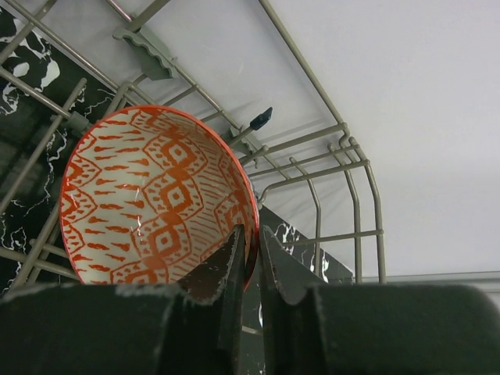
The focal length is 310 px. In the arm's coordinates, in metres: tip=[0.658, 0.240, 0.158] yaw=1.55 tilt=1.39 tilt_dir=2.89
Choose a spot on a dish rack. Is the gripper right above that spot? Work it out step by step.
Dish rack: at (346, 155)
Where the gripper would land: (192, 244)
Gap right in the picture ≈ 0.135 m
Gap up in the picture ≈ 0.102 m
Picture right, in the arm's axes = (cos(yaw), sin(yaw)) = (cos(1.55), sin(1.55)) = (0.021, 1.000)
Picture up, in the arm's axes = (-sin(yaw), cos(yaw)) = (-1.000, 0.021)
Move = gap right × picture right + gap up × picture up = 0.135 × (0.021, 1.000) + 0.102 × (-1.000, 0.021) = (-0.099, 0.137) m
New position = tip + move = (0.658, 0.240) + (-0.099, 0.137) = (0.559, 0.377) m
Length of the move = √((-0.099)² + 0.137²) = 0.169 m
Lined up (within 0.02 m)? 0.169 ≥ 0.02, so no
